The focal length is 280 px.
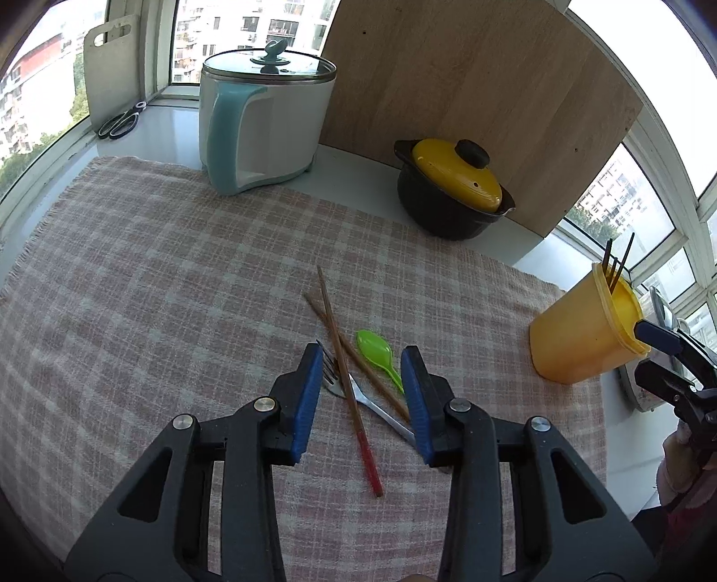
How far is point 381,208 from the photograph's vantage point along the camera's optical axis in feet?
1.220

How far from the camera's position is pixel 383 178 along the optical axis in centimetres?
41.7

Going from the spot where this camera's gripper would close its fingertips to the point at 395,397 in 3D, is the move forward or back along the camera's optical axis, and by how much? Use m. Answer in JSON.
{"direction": "forward", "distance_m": 0.101}

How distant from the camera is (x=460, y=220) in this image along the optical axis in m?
0.329

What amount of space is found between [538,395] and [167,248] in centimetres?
46.7

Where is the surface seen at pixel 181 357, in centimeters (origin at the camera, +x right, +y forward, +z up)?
(-14.9, 19.1, -6.3)

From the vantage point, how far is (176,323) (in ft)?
0.670

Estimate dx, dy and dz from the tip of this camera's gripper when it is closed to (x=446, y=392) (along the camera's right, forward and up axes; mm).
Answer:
(29, -47, -1)

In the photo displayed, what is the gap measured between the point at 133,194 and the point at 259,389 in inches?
11.66

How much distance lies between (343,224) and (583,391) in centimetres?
44.8

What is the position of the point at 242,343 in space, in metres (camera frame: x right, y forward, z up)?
(-0.099, 0.217, -0.051)

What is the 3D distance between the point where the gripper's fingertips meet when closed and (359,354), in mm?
117

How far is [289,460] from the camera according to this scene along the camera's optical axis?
0.064 meters

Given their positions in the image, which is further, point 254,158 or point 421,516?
point 254,158

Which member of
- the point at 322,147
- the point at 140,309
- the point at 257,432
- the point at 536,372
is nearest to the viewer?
the point at 257,432

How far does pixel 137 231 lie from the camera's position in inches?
9.16

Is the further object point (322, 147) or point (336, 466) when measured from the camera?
point (322, 147)

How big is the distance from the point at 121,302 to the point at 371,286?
26.0cm

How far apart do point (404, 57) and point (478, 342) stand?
1.316ft

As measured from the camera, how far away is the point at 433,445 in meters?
0.065

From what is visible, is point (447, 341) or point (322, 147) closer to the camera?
point (447, 341)

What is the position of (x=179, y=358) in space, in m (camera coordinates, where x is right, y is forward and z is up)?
(-0.151, 0.190, -0.063)

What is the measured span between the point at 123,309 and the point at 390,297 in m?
0.274

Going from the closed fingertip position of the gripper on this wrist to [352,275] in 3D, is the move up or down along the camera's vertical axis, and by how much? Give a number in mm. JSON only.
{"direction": "up", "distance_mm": 43}

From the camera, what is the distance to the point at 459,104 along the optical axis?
1.126 feet

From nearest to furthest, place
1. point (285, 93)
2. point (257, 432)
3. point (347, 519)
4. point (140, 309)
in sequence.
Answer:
point (257, 432), point (347, 519), point (140, 309), point (285, 93)

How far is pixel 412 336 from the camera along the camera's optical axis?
27.3cm
